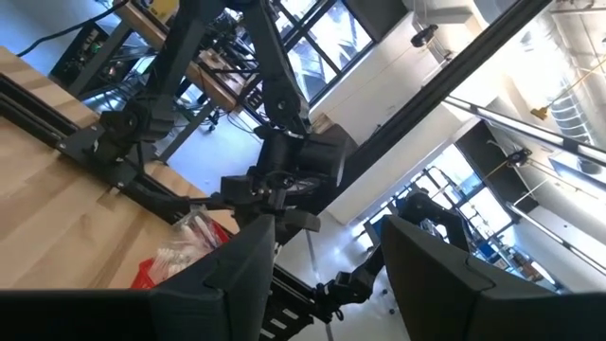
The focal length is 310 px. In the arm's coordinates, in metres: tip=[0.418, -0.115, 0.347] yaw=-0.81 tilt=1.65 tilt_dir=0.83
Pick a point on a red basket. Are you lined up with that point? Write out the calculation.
Red basket: pixel (139, 280)
Going straight down, the gripper lands: below the image
Offset right in the image ≈ -0.029 m
Offset up in the image ≈ 0.269 m
Image right, in the arm's axes = (cos(yaw), sin(yaw)) = (cos(-0.81), sin(-0.81)) = (0.689, -0.724)
Image up, in the arm's axes = (-sin(yaw), cos(yaw)) = (0.724, 0.689)
Move = offset right × image right + offset up × image up = -0.029 × (0.689, -0.724) + 0.269 × (0.724, 0.689) = (0.175, 0.206) m
Goal = tip + move = (0.418, -0.115) + (0.175, 0.206) = (0.593, 0.091) m
Length of the move = √(0.175² + 0.206²) = 0.270 m
Lined up (within 0.02 m)? 0.270 ≥ 0.02, so no
